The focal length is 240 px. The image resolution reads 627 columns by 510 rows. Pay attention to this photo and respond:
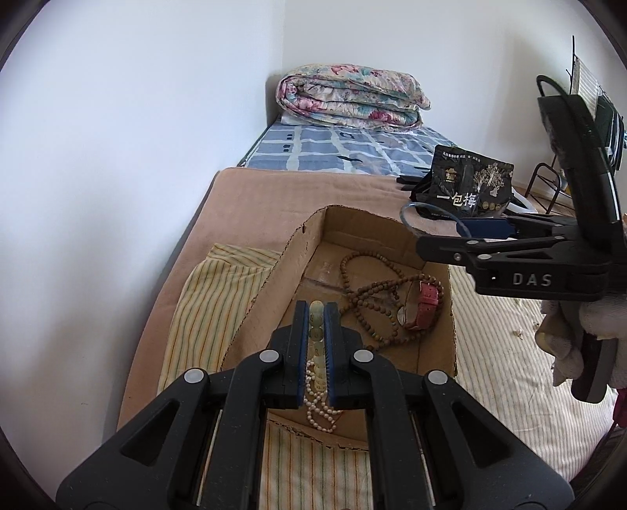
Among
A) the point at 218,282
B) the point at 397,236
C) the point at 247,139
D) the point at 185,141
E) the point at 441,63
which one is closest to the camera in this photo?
the point at 218,282

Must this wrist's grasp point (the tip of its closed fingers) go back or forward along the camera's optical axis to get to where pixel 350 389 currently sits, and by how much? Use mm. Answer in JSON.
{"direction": "back", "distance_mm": 62}

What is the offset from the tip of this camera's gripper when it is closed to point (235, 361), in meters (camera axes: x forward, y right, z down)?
(0.033, -0.059, 0.052)

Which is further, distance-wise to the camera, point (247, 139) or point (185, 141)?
point (247, 139)

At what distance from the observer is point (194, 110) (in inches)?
13.72

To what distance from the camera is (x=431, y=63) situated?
44.49 inches

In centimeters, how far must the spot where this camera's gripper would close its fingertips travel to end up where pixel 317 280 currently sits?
16.1

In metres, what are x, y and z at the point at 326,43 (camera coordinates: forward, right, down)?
(1.101, 0.080, -1.264)

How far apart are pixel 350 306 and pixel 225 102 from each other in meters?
0.54

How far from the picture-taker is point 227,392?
0.07m

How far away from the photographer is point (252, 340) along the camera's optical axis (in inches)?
7.48

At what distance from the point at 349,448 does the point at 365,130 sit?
1.16 meters

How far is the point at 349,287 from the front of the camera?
287mm

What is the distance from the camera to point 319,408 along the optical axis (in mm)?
178

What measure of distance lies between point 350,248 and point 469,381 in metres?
0.24

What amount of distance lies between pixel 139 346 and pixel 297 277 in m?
0.21

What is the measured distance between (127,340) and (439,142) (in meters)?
1.44

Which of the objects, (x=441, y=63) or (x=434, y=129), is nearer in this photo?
(x=441, y=63)

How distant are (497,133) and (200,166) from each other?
2143 mm

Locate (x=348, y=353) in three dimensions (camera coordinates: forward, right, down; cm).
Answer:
(8.4, 1.3, 4.0)

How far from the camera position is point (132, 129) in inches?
7.94

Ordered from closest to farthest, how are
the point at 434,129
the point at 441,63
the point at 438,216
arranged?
the point at 438,216 < the point at 441,63 < the point at 434,129

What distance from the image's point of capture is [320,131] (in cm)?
95.0

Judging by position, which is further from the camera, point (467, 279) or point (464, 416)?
point (467, 279)

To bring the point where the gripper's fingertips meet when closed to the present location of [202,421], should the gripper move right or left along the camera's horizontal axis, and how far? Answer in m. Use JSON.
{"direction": "left", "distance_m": 0.033}

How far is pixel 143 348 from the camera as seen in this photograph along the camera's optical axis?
20.3 centimetres

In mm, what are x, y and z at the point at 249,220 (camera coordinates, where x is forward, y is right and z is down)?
(397, -108, -46)
